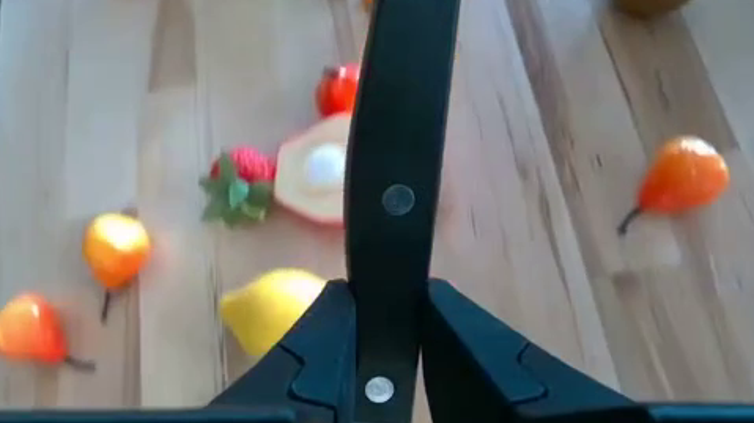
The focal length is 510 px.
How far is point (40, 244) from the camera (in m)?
0.28
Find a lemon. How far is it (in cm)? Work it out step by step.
Pixel: (265, 305)
Edge pixels: (233, 332), (313, 273)
Apparent size = √((313 − 233)² + (332 − 273)²) = 99 px
Actual size ≈ 4.3 cm
Distance from the camera = focal length × actual size ÷ apparent size = 510 × 4.3 ÷ 99 = 22.2 cm
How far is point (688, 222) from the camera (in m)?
0.24
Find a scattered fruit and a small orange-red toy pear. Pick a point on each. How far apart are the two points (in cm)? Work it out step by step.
Scattered fruit: at (685, 184), depth ≈ 22.2 cm
Small orange-red toy pear: at (27, 334), depth ≈ 23.7 cm
Offset in the image plane ≈ 30.8 cm
Depth offset = 23.7 − 22.2 = 1.5 cm
Straight-line distance = √(offset in the image plane² + depth offset²) = √(30.8² + 1.5²) = 30.8 cm
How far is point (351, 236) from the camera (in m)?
0.09
